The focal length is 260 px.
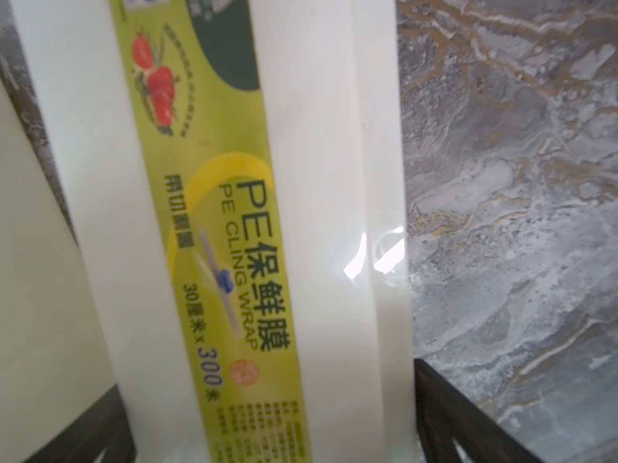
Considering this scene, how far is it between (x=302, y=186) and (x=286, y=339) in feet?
0.123

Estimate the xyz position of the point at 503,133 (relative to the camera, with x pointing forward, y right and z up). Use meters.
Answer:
(0.117, 0.080, 0.038)

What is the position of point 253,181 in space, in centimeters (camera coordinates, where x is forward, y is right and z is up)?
(6.1, -1.4, 1.1)

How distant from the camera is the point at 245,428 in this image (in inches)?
2.82

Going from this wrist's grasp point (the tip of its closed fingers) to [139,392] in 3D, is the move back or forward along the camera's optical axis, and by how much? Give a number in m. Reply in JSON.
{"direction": "back", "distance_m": 0.027}

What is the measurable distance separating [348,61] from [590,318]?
0.485 ft

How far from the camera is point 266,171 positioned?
0.198 ft

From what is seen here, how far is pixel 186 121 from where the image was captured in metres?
0.057

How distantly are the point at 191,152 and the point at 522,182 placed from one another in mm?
132

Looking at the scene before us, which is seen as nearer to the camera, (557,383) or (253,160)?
(253,160)

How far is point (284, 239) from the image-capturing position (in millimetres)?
64

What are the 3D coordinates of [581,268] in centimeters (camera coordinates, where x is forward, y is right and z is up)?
(12.3, 11.4, -1.5)

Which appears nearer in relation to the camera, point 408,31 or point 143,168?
point 143,168

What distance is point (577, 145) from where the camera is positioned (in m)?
0.118

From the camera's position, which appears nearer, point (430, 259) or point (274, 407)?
point (274, 407)

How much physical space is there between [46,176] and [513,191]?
0.708 ft

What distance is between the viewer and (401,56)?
0.113 m

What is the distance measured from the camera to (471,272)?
122 millimetres

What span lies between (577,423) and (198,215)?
181 mm

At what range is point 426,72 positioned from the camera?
114 millimetres

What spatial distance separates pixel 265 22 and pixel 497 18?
0.109m

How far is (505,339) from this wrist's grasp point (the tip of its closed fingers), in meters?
0.101

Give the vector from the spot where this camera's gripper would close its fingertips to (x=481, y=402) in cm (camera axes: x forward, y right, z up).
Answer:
(3.3, 8.7, -2.3)

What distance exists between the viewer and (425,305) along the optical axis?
123 millimetres

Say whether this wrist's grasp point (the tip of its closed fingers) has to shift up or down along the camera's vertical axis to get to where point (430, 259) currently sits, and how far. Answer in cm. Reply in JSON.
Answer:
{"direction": "up", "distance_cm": 3.8}
